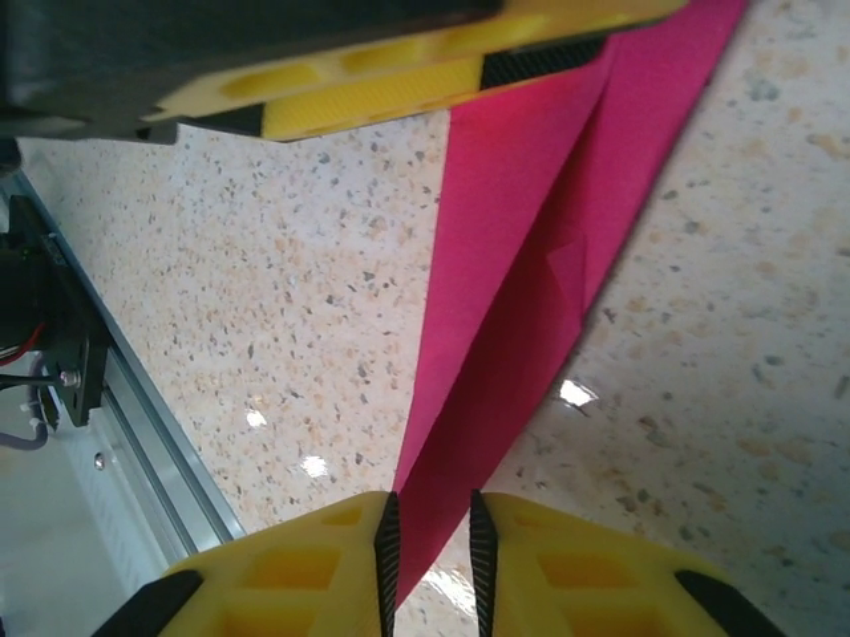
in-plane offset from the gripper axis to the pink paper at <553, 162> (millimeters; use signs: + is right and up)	[22, 56]
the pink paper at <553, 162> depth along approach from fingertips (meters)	0.03
